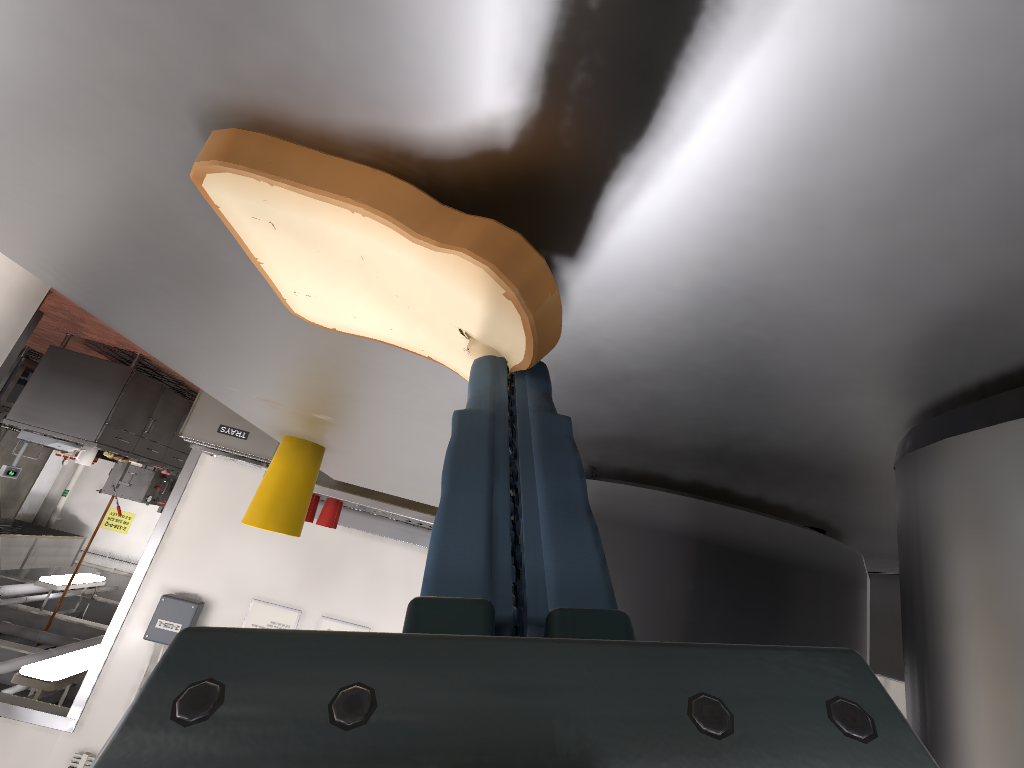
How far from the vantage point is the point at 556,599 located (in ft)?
0.254

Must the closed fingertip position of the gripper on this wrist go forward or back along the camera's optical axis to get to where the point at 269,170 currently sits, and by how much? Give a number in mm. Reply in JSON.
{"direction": "back", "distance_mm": 38}

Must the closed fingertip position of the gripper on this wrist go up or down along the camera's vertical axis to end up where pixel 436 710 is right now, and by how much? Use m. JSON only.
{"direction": "down", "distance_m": 0.034}

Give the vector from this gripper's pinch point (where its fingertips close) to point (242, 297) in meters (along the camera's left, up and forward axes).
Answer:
(0.130, 0.041, 0.080)

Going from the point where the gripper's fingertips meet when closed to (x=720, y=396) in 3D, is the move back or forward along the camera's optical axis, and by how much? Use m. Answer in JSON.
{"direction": "forward", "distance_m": 0.051}

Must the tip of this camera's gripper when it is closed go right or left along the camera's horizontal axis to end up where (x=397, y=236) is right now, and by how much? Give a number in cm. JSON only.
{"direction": "left", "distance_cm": 2.9}

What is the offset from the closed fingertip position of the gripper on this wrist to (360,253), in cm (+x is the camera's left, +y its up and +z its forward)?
(4.4, 3.7, -1.7)

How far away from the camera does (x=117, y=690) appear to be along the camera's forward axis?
7.699 feet

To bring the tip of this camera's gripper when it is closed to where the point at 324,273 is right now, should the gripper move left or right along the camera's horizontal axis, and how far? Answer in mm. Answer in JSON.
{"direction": "left", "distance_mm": 62}

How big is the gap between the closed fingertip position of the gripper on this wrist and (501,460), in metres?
0.060

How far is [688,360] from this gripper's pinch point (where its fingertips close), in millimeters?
75

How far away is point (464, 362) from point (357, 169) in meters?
0.078

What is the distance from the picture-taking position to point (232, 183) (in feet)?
0.447

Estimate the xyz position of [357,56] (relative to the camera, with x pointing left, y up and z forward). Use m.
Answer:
(0.032, 0.068, 0.106)

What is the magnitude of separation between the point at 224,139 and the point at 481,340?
0.086 metres

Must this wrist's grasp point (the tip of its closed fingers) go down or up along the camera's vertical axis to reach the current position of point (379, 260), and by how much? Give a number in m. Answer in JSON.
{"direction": "up", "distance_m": 0.035}

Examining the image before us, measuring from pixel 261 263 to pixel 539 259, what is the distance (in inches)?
4.27

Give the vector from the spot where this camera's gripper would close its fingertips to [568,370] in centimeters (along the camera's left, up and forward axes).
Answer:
(-2.7, 0.5, 6.6)

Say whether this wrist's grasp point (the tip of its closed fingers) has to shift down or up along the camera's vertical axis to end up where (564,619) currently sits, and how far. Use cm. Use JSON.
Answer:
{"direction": "down", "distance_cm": 3.5}

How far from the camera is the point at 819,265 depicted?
13.0 cm
